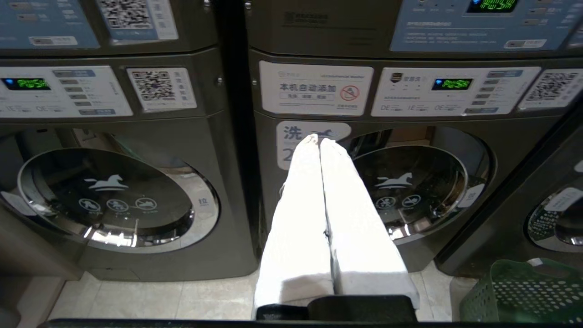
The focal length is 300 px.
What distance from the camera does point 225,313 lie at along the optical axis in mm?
1152

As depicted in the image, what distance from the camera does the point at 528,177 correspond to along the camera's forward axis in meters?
0.79

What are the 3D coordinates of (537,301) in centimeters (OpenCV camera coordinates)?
(91.4, 50.5, 110.7)

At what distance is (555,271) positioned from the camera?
1004mm

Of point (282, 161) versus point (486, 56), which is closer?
point (486, 56)

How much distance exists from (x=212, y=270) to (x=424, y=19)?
3.531 feet

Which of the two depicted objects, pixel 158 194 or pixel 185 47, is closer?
pixel 185 47

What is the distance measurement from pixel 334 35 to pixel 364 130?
217 millimetres

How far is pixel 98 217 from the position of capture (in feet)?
2.79

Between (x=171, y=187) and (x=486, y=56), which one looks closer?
(x=486, y=56)

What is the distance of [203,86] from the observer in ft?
1.79

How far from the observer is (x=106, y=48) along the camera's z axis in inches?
18.42

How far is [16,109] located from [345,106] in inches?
23.69

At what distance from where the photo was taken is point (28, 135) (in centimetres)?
60.8

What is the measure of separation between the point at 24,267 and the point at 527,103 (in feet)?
5.46

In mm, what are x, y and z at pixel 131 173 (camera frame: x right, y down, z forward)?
(-387, 19, 722)

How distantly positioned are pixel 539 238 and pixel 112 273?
1.52m

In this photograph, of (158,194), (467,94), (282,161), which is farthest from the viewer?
(158,194)

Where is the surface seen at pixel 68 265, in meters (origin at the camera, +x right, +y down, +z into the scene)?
(-0.857, 0.383, 1.137)

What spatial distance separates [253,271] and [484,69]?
1.05 metres

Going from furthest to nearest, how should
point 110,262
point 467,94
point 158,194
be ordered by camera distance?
1. point 110,262
2. point 158,194
3. point 467,94

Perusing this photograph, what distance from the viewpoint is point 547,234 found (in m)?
0.95

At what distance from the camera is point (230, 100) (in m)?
0.61
